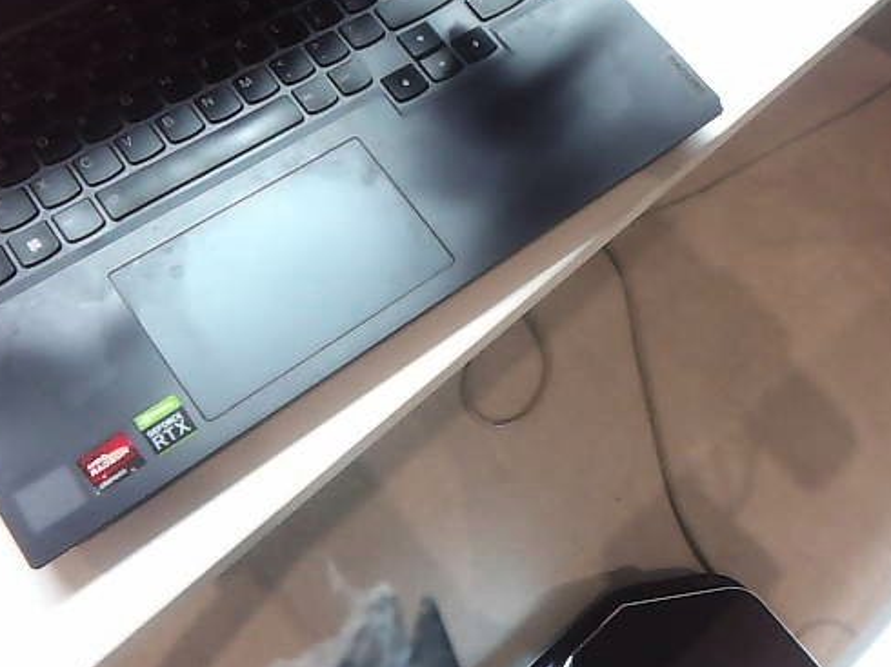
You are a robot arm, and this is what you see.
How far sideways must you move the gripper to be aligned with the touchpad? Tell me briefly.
That's 8.6 cm to the left.
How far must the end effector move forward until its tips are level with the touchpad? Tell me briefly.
Something like 23.6 cm.
